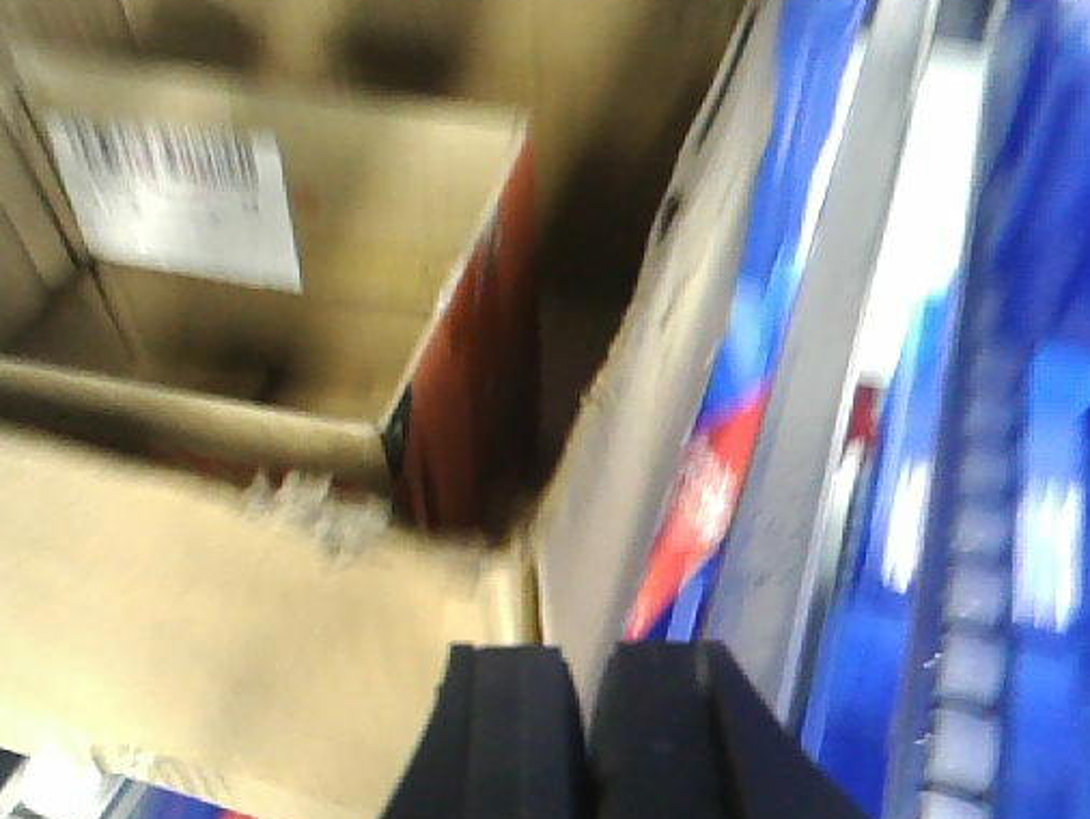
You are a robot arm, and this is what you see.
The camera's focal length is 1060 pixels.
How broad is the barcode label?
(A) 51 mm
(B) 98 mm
(B)
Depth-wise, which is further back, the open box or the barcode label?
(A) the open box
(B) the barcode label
(B)
